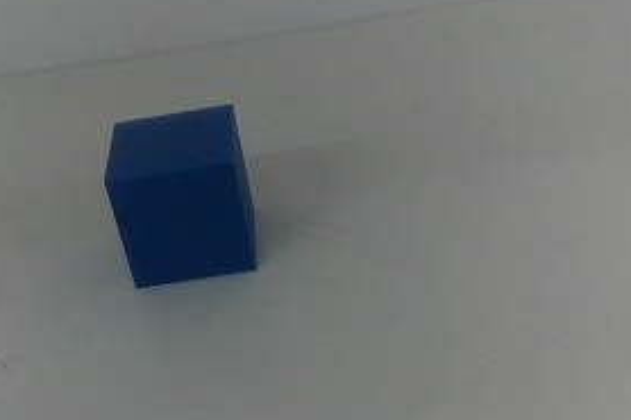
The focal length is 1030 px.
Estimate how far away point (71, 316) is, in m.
0.418
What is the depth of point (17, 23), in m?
0.633
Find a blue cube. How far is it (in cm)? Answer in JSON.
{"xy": [180, 194], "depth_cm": 39.8}
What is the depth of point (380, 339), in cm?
37.0
